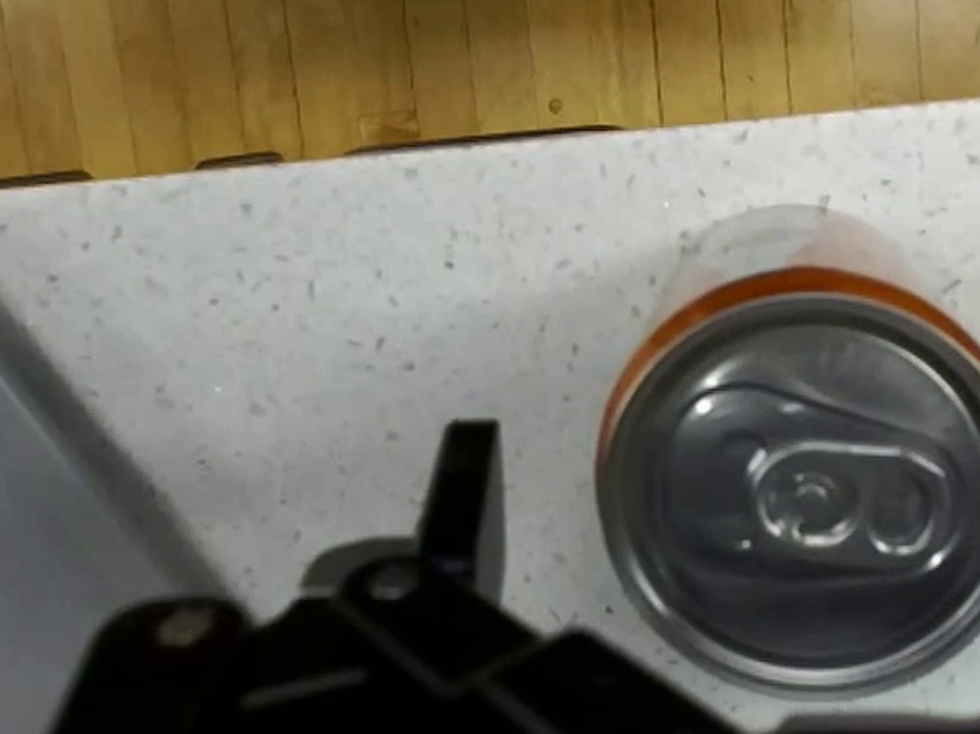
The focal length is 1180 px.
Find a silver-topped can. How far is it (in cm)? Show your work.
Pixel: (814, 473)
Opposite edges: (660, 306), (958, 648)
Apparent size = sqrt((958 - 660)^2 + (648 - 306)^2) = 454 px
Physical size ≈ 5.8 cm
Depth = focal length * physical size / apparent size = 1180 * 5.8 / 454 = 15.1 cm
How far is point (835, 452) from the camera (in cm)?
14.6
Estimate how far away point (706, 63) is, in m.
1.080
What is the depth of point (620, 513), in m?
0.153
